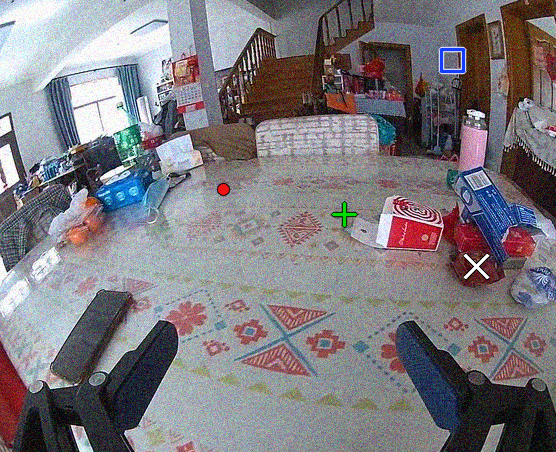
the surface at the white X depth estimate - 23 cm
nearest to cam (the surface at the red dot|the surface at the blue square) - the surface at the red dot
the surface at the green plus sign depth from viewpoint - 44 cm
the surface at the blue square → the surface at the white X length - 472 cm
